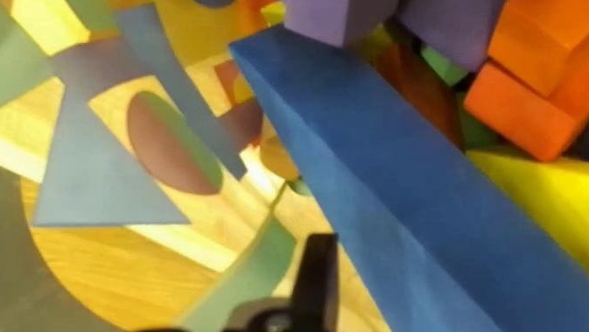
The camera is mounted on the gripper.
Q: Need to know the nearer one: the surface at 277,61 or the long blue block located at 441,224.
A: long blue block located at 441,224
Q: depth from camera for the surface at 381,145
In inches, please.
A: 7.8
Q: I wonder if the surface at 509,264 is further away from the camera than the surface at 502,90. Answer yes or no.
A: No
